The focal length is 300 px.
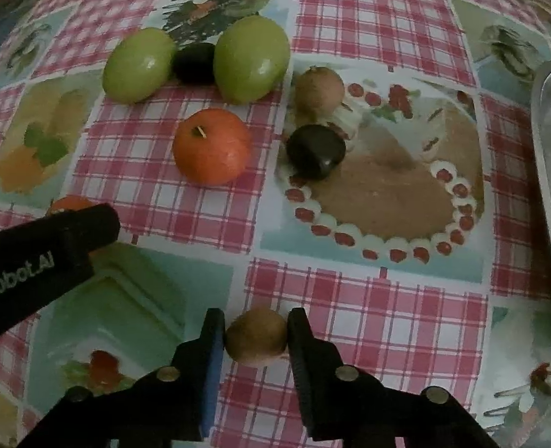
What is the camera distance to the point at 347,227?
5.44 inches

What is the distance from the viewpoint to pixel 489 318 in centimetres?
12.1

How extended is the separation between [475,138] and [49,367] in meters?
0.284

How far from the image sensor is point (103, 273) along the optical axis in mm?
142

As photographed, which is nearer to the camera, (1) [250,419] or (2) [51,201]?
(1) [250,419]

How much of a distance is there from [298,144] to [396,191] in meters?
0.053

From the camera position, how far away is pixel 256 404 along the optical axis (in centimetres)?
11.9

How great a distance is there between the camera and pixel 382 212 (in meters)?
0.139

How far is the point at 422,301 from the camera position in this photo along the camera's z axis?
0.417ft

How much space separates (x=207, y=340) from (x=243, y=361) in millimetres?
26

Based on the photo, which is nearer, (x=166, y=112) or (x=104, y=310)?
(x=104, y=310)

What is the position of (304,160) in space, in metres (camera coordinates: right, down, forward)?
(0.013, -0.028, 0.133)

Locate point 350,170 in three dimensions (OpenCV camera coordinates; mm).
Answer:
(37, -27, 145)

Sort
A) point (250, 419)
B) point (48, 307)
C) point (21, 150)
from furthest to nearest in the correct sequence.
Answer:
point (21, 150), point (48, 307), point (250, 419)

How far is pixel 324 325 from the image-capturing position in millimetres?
128

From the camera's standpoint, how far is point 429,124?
0.148 metres

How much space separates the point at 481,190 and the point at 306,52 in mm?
129
